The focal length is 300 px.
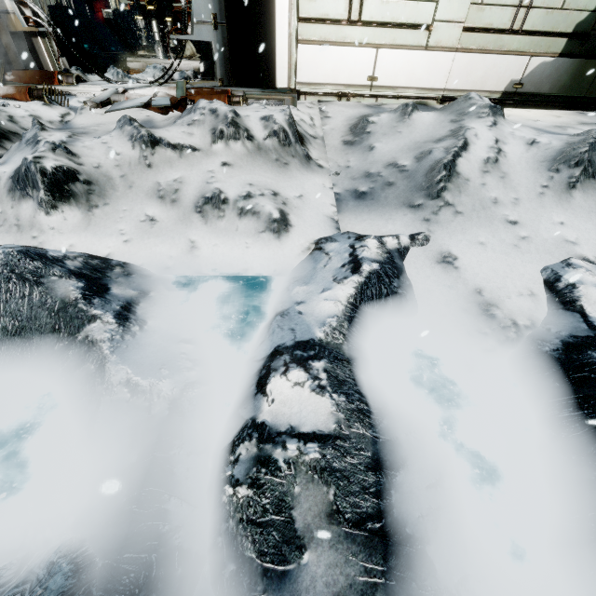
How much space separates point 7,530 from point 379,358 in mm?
3025

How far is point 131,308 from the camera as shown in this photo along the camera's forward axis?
3021mm

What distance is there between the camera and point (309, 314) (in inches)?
118

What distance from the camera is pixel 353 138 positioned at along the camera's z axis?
582cm

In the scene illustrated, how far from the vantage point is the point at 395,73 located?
23.0 ft

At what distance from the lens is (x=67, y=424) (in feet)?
7.83

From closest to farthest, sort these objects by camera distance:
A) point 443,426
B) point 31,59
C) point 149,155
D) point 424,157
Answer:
point 443,426, point 149,155, point 424,157, point 31,59

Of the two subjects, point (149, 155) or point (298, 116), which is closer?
point (149, 155)

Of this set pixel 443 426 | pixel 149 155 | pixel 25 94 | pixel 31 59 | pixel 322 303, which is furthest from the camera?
pixel 31 59

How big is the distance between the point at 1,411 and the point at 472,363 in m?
4.23

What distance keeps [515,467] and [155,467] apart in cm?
271

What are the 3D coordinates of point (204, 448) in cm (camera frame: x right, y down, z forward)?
(-71, 114, 226)

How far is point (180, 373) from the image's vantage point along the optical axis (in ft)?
8.56

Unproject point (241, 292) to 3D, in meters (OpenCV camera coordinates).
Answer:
(-0.70, -0.06, 3.69)

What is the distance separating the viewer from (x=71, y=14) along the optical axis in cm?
1222

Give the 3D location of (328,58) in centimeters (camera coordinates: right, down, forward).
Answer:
(69, -547, 679)

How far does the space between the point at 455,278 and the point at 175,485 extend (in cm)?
352

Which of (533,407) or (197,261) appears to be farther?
(197,261)

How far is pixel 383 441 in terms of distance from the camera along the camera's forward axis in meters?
2.16

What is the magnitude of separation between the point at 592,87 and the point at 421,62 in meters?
4.43

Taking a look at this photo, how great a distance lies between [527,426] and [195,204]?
173 inches

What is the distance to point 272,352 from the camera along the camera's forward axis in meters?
2.63

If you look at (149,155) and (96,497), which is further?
(149,155)
